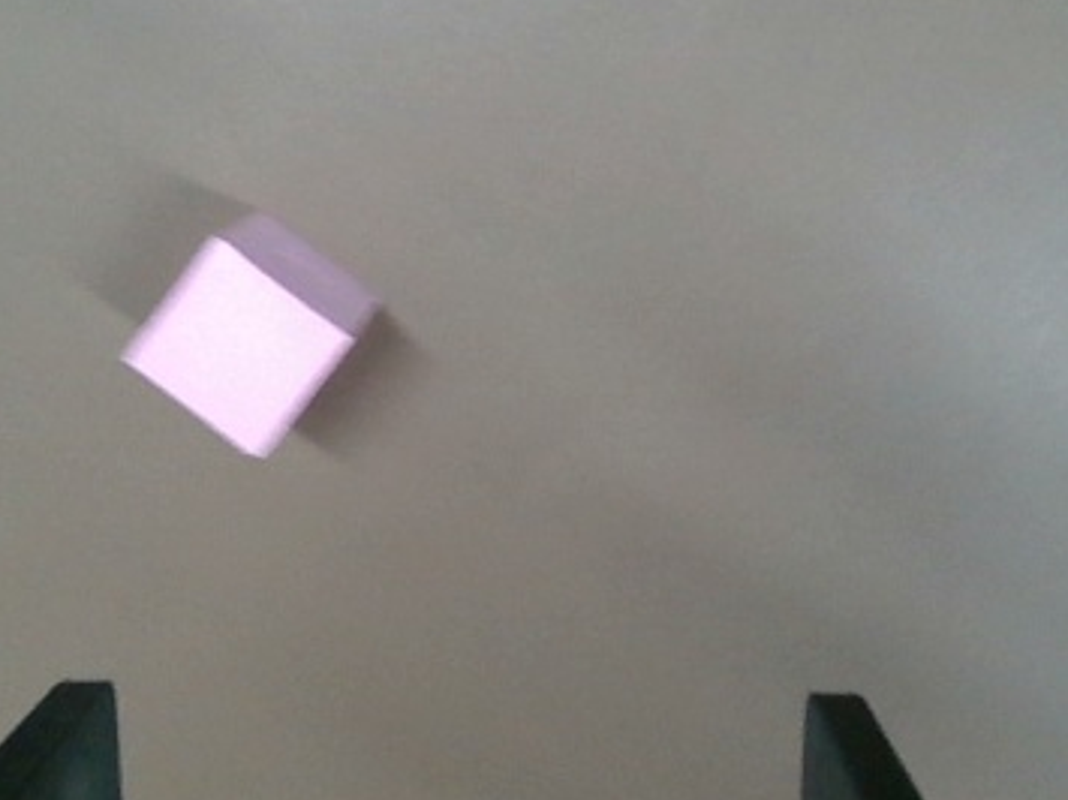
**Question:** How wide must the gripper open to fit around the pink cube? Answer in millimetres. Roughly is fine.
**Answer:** approx. 64 millimetres

